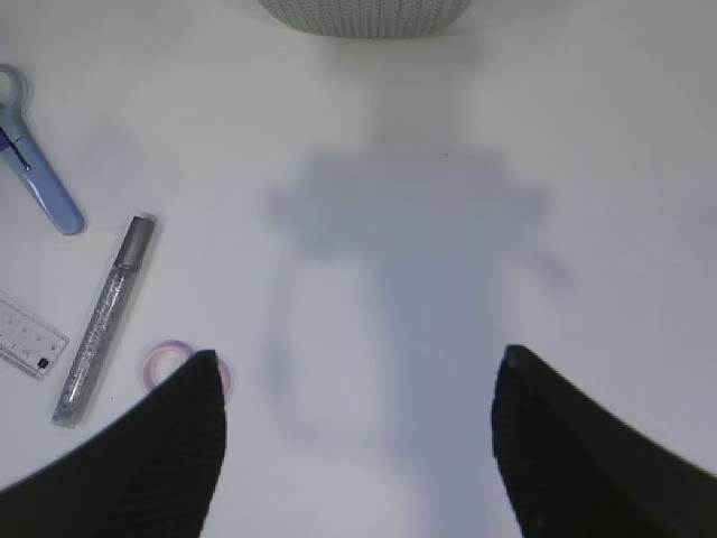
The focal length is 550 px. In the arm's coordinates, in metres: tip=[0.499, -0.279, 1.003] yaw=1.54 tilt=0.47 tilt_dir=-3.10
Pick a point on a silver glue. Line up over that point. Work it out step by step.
Silver glue: pixel (103, 318)
Spot straight below the gripper: (362, 303)
Gap right in the picture ≈ -0.153 m
Gap up in the picture ≈ -0.008 m
Picture right, in the arm's axes = (cos(yaw), sin(yaw)) = (cos(1.54), sin(1.54)) = (0.031, 1.000)
Picture up, in the arm's axes = (-sin(yaw), cos(yaw)) = (-1.000, 0.031)
Move = gap right * picture right + gap up * picture up = -0.153 * (0.031, 1.000) + (-0.008) * (-1.000, 0.031) = (0.003, -0.153) m
Target = tip + move = (0.499, -0.279) + (0.003, -0.153) = (0.502, -0.432) m
Length of the move = sqrt(0.003^2 + (-0.153)^2) = 0.153 m
Already lined up (within 0.02 m)? 0.153 >= 0.02, so no
